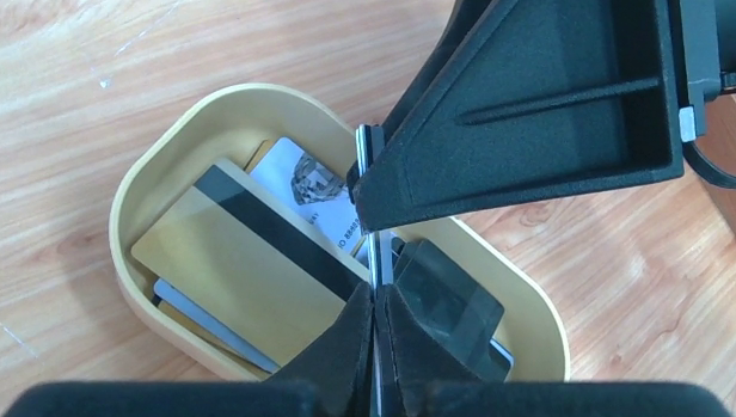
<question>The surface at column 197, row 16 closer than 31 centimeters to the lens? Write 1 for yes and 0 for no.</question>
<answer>1</answer>
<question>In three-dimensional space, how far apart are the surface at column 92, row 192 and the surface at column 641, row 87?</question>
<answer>Looks like 19.2 centimeters.</answer>
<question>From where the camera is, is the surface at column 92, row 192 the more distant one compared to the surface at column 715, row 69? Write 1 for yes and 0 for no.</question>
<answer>1</answer>
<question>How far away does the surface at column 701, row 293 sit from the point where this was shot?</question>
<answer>I'd estimate 34.4 centimeters.</answer>
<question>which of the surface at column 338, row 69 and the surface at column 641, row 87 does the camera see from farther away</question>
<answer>The surface at column 338, row 69, by depth.</answer>
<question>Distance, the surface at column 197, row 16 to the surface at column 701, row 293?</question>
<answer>About 35.7 centimeters.</answer>
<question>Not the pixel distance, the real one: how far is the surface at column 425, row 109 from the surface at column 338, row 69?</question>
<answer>It's about 15.0 centimeters.</answer>
